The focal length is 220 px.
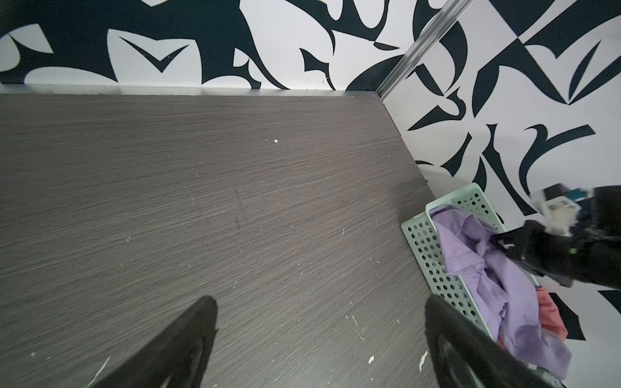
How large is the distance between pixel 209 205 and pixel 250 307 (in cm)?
15.0

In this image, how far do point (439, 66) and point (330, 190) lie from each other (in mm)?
451

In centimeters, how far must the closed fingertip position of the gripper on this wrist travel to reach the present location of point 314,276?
27.5

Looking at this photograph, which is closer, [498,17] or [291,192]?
[291,192]

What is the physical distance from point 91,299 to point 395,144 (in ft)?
2.09

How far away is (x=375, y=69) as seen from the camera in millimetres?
622

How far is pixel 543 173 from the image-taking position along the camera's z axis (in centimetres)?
46.2

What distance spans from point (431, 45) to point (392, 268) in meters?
0.55

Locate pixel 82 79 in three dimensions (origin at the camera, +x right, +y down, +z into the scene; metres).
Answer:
(-0.358, -0.151, 0.327)

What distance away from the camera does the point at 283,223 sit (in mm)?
368

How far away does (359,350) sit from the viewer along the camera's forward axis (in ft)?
1.11

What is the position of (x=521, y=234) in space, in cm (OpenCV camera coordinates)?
(34.3, 7.6, 36.5)

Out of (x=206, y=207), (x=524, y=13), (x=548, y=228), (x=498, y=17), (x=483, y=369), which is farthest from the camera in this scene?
(x=498, y=17)

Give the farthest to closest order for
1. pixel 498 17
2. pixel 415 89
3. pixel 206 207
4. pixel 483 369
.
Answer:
pixel 415 89 > pixel 498 17 > pixel 206 207 > pixel 483 369

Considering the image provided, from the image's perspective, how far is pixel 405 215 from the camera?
0.51m

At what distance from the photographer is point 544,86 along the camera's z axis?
437 millimetres

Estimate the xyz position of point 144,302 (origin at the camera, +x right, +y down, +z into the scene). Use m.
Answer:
(-0.203, 0.127, 0.252)

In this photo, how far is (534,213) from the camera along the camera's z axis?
19.18 inches

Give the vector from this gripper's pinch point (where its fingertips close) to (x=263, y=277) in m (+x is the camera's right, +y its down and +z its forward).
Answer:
(-0.080, 0.075, 0.226)

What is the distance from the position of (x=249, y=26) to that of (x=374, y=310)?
50.8cm

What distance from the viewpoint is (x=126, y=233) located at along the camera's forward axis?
10.63 inches

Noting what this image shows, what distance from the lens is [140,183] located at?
29.8 cm

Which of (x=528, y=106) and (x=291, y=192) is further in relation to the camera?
(x=528, y=106)

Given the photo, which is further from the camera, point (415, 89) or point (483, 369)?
point (415, 89)

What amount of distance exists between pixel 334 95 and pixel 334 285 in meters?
0.45

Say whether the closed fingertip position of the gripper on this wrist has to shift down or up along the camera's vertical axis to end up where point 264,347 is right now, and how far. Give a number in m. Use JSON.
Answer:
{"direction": "down", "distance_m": 0.149}

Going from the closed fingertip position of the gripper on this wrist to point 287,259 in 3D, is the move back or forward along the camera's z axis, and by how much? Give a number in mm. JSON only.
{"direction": "forward", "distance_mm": 252}
